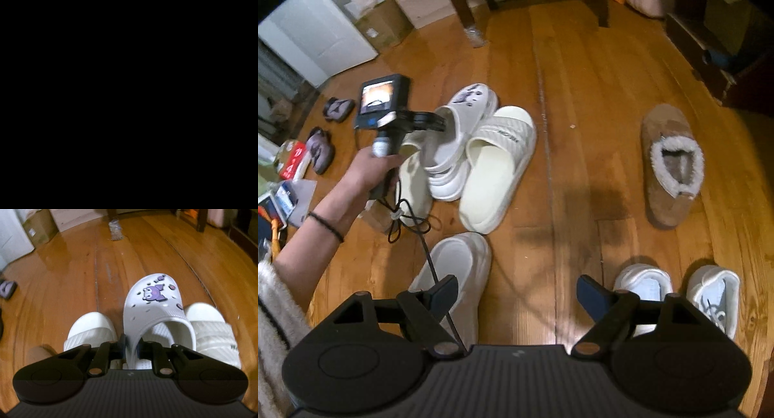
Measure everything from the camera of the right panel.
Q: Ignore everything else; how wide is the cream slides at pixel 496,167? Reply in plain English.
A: Best guess: 0.107 metres.
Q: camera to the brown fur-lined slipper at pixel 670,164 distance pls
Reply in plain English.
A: It's 0.296 metres away.
